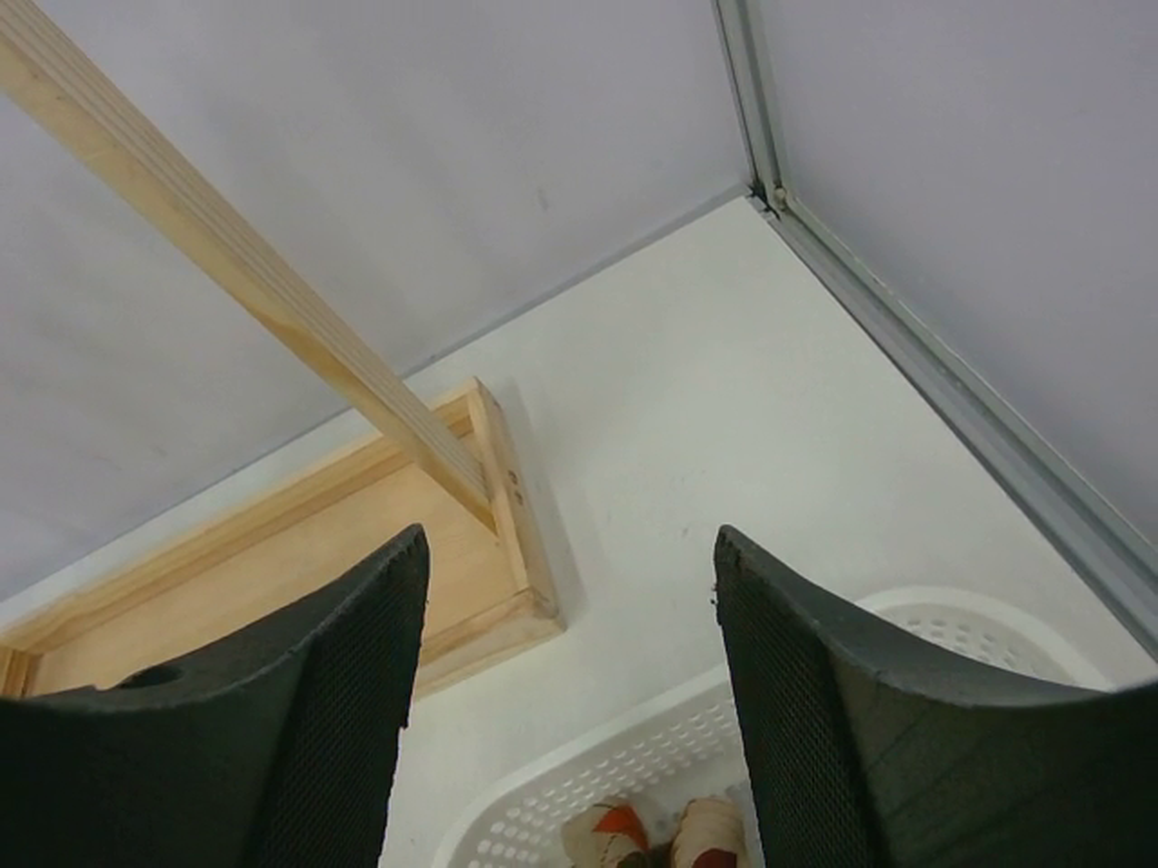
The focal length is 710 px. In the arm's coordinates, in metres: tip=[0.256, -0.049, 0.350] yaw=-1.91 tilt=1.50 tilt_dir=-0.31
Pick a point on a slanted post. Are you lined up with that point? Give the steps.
Slanted post: at (236, 252)
Where the gripper would land, going straight down: (800, 790)
Error right in the image ≈ -0.189 m
Error up in the image ≈ 0.207 m
Image right, in the arm's axes = (cos(yaw), sin(yaw)) = (cos(-1.91), sin(-1.91)) = (-0.333, -0.943)
Image up, in the arm's axes = (-sin(yaw), cos(yaw)) = (0.943, -0.333)
Move = error right × image right + error up × image up = -0.189 × (-0.333, -0.943) + 0.207 × (0.943, -0.333) = (0.258, 0.109) m
Goal = tip + move = (0.256, -0.049) + (0.258, 0.109) = (0.514, 0.060) m
Distance to move = √(0.258² + 0.109²) = 0.280 m
Lined up (within 0.02 m)? 0.280 ≥ 0.02, so no
